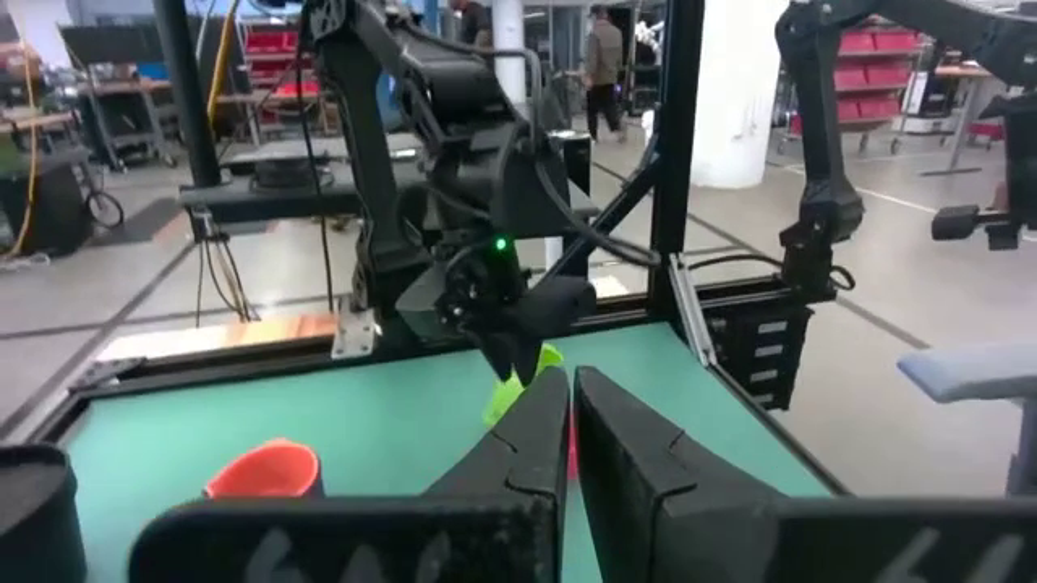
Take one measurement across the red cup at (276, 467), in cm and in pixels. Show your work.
Physical size: about 7.8 cm
Opposite edges: (224, 469), (319, 467)
Size in the image = sqrt((319 - 224)^2 + (469 - 467)^2) = 95 px
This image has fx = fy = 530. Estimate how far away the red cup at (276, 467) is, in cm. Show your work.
Distance = focal length * physical size / size in the image = 530 * 7.8 / 95 = 43.5 cm
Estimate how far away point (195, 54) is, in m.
0.924
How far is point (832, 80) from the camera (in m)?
0.663
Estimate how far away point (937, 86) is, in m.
4.991
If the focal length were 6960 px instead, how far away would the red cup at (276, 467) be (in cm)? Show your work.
Distance = focal length * physical size / size in the image = 6960 * 7.8 / 95 = 571.5 cm
